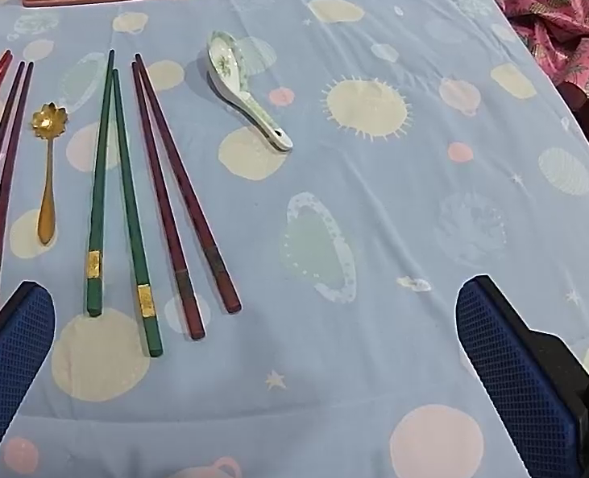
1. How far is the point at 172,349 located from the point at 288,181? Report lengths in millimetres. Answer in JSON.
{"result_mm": 129}
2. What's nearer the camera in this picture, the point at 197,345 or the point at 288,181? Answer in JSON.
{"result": "point at 197,345"}
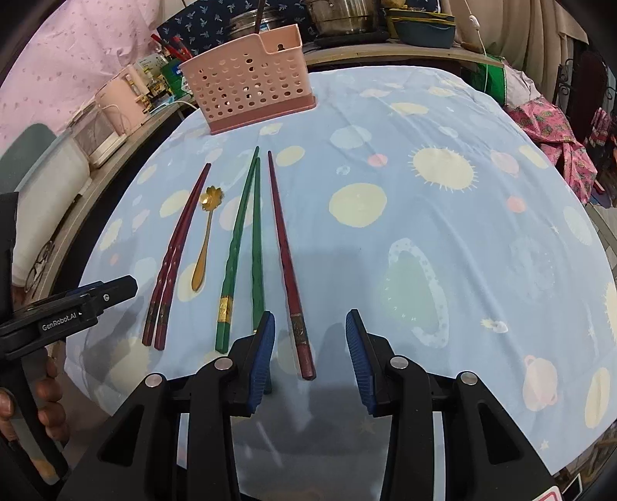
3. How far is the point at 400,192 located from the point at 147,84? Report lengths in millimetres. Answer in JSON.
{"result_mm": 1253}
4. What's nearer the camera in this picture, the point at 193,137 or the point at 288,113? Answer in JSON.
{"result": "point at 288,113"}
